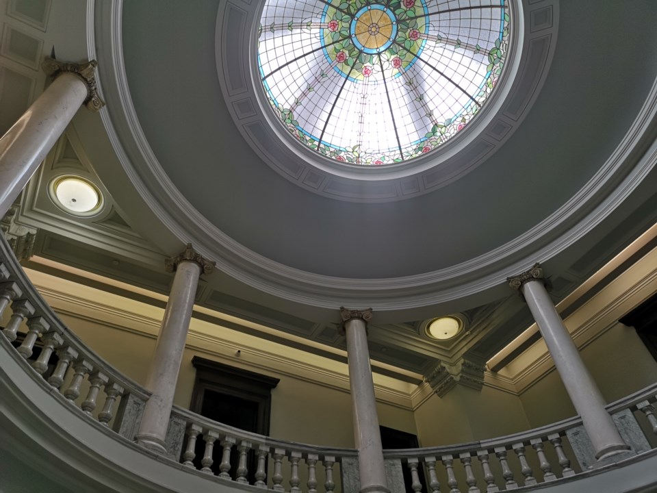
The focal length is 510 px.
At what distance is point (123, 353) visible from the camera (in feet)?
32.2

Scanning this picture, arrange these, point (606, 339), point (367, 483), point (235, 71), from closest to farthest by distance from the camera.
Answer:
point (367, 483) < point (235, 71) < point (606, 339)

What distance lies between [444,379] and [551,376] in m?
2.43

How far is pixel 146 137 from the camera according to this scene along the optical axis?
27.6 ft

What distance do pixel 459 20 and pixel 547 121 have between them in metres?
2.77

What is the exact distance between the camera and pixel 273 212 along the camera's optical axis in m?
10.2

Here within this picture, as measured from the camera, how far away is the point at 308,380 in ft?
38.5

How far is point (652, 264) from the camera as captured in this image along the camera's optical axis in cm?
1010

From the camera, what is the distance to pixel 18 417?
14.3 feet

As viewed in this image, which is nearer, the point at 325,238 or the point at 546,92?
the point at 546,92

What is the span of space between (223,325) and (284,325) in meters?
1.32

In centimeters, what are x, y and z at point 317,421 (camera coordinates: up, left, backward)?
(-383, 23, -1110)

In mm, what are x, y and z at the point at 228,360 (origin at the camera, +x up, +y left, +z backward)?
(-2473, 2176, -10992)

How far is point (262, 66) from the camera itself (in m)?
9.80

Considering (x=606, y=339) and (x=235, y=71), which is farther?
(x=606, y=339)

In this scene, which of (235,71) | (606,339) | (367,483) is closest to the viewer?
(367,483)

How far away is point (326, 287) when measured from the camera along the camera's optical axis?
34.6 feet

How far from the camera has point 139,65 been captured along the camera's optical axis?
25.8 ft

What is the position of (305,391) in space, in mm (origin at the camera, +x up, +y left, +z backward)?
(-3293, 522, -11523)

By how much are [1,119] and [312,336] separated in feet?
23.0

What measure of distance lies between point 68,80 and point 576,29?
7.77m

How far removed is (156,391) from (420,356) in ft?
22.5

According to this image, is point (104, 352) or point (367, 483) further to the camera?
point (104, 352)
